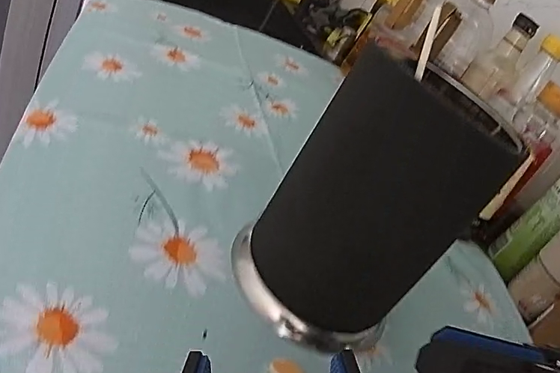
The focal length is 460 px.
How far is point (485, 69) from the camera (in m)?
0.506
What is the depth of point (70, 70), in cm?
37.4
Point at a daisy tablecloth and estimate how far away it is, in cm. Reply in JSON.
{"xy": [62, 325], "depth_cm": 21.2}
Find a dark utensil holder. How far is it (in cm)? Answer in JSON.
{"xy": [384, 207], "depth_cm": 22.0}
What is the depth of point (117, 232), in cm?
27.1
